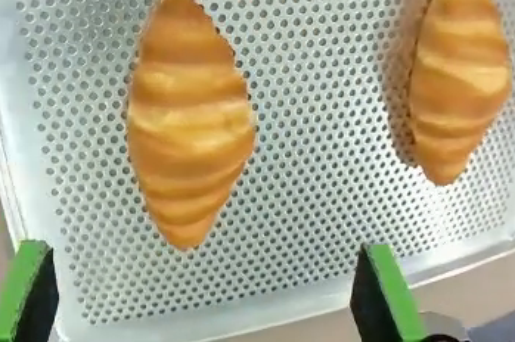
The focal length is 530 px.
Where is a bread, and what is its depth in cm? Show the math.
Position in the image: (191, 124)
Edge pixels: (127, 121), (253, 121)
Size in the image = 253 − 127 = 126 px
Real size ≈ 6.5 cm
Depth = focal length × real size / size in the image = 530 × 6.5 / 126 = 27.3 cm
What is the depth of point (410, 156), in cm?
35.5
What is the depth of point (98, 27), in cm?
28.4
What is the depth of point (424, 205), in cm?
37.1
